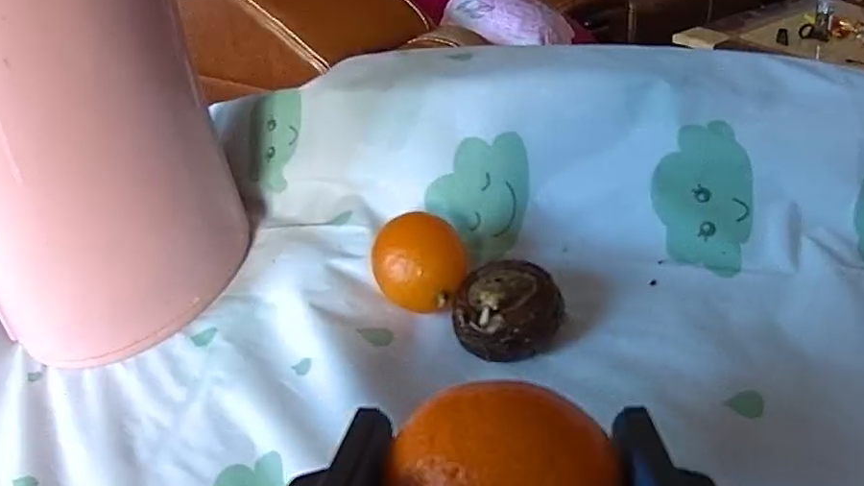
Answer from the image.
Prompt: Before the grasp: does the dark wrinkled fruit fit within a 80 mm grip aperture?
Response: yes

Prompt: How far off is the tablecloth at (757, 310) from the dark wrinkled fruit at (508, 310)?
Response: about 97 mm

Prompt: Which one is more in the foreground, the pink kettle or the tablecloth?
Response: the pink kettle

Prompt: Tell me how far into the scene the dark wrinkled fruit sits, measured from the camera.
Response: about 191 mm

